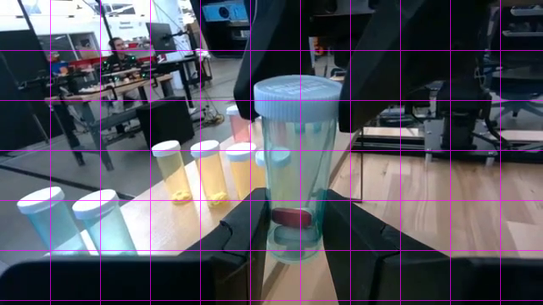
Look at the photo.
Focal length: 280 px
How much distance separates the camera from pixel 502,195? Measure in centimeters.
45 cm
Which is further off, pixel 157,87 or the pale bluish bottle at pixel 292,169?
Pixel 157,87
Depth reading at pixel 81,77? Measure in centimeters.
314 cm
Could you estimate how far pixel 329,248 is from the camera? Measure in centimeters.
9 cm
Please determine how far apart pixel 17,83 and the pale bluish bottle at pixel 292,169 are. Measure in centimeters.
455 cm
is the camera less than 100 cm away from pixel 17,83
No
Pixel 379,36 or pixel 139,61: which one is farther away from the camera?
Pixel 139,61
